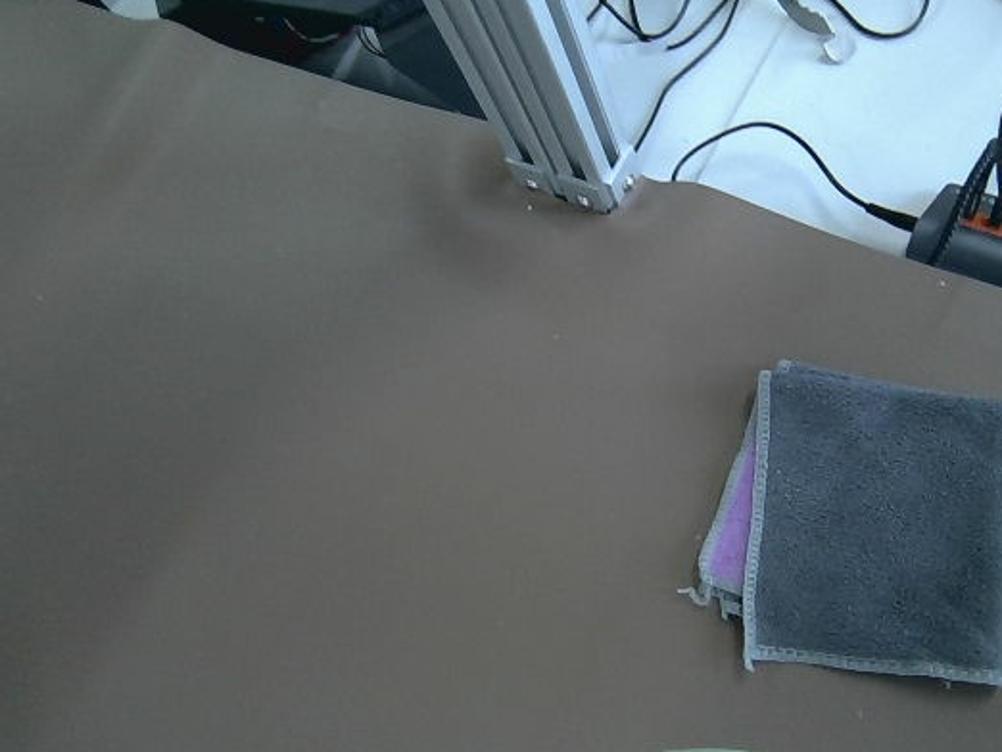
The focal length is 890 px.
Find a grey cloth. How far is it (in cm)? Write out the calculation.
Location: (893, 490)
Opposite edges: (880, 672), (901, 387)
Apparent size = sqrt((901 - 880)**2 + (672 - 387)**2) = 286 px
Actual size ~ 12.4 cm
Depth = focal length * actual size / apparent size = 890 * 12.4 / 286 = 38.6 cm
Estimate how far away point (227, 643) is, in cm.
44.7
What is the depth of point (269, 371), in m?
0.502
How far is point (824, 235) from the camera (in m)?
0.444
